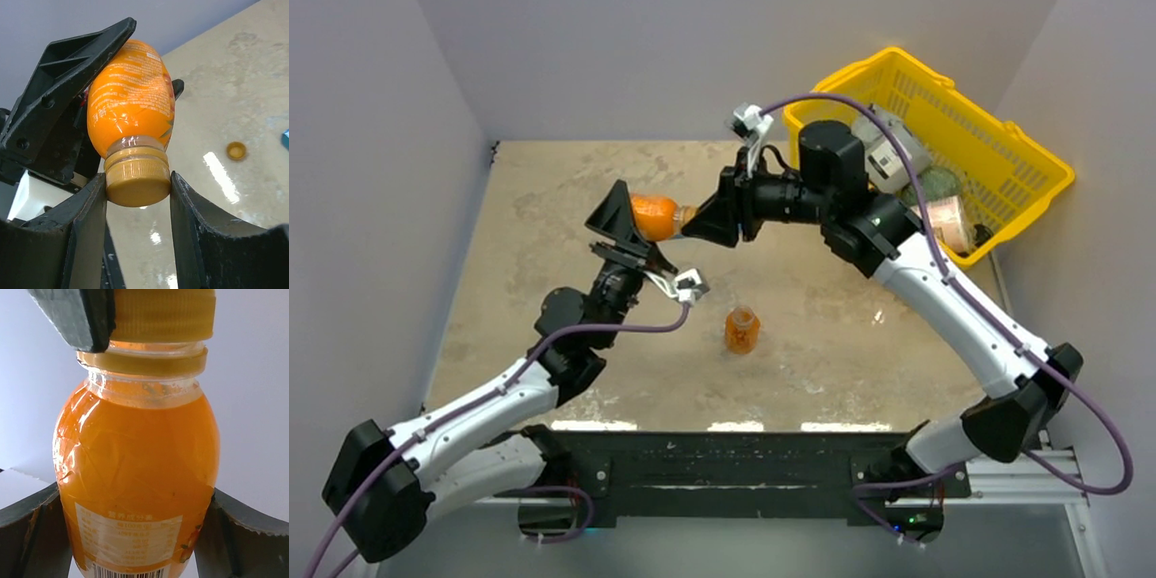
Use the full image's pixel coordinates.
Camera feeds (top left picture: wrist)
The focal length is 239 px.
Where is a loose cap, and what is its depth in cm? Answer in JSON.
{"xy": [237, 150], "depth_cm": 50.6}
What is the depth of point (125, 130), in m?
0.149
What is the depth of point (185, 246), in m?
0.082
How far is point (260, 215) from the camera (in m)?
0.440
